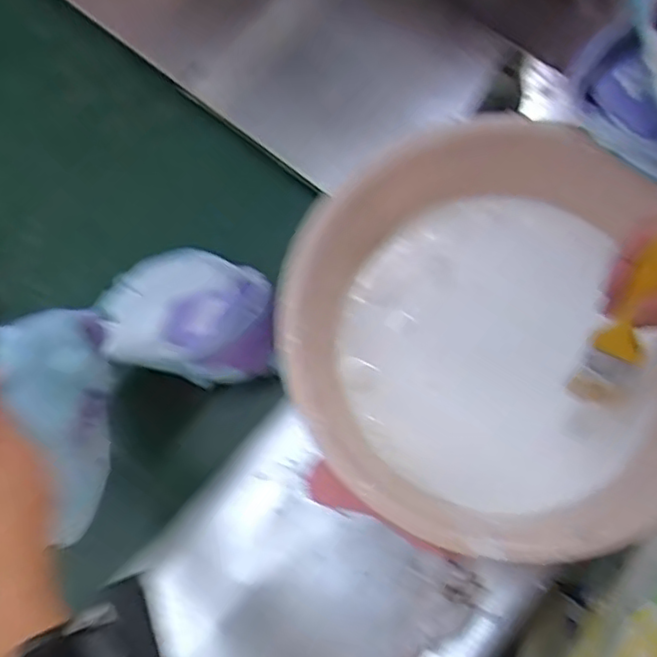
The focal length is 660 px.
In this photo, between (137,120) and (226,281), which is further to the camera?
(137,120)

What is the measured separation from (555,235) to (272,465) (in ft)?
0.997

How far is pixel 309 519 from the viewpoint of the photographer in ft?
1.781

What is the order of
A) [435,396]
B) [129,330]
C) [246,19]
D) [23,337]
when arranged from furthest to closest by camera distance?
[246,19] → [129,330] → [435,396] → [23,337]

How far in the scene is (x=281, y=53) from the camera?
2.292ft

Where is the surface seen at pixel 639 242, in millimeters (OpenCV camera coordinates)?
(175, -48, 358)

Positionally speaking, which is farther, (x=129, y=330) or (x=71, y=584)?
(x=129, y=330)

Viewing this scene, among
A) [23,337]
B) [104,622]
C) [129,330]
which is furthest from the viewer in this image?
[129,330]

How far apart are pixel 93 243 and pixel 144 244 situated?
0.055 metres

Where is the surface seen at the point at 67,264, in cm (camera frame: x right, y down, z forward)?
(-27.0, -6.7, 71.2)

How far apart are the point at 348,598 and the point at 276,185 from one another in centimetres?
40.7

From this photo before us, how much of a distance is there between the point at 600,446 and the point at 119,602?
34.7 centimetres

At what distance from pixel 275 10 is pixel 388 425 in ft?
1.503

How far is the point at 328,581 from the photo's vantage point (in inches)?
20.86

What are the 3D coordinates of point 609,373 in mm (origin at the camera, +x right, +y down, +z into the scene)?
(189, 30, 432)

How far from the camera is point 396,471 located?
495 millimetres

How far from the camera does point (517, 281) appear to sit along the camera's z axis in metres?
0.537

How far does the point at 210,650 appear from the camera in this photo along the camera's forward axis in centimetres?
53.1

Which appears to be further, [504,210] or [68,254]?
[68,254]

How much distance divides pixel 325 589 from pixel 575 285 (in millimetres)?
315

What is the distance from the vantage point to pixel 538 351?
52.3 cm

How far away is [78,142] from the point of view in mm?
735

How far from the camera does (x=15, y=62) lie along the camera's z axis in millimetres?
749
